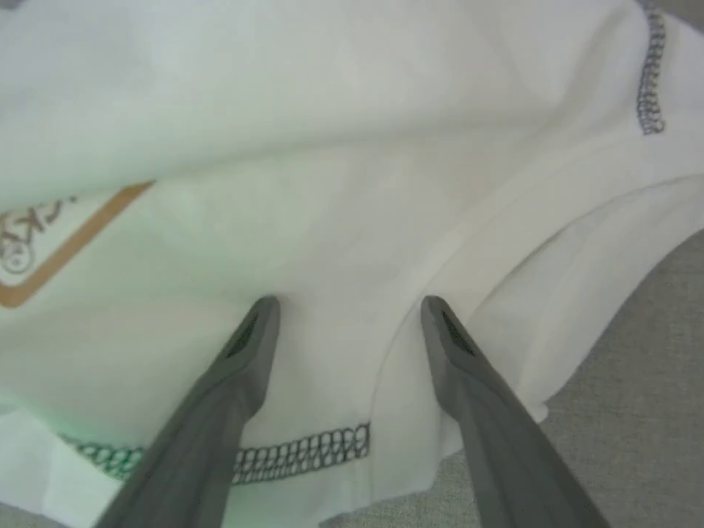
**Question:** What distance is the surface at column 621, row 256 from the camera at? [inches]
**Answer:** 4.3

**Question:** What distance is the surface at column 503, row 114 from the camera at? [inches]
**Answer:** 3.8

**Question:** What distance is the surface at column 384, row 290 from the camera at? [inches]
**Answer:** 4.1

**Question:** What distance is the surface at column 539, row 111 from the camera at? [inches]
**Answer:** 3.9

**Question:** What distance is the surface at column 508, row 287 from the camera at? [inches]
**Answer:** 4.2

